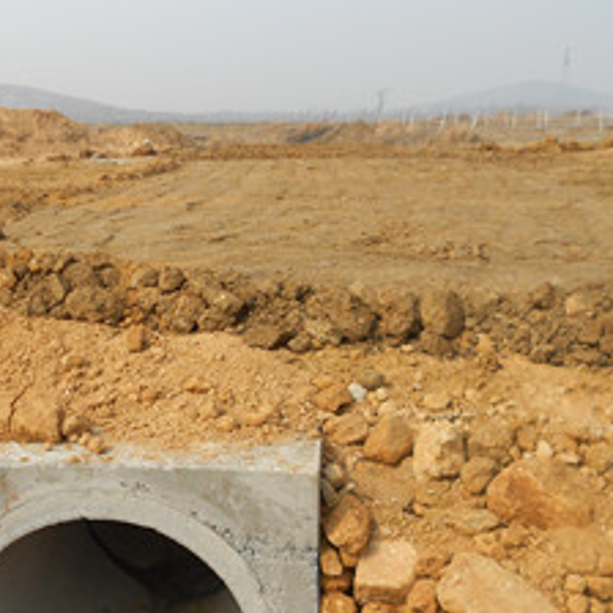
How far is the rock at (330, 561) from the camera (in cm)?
337.0
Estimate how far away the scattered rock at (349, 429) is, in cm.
355.0
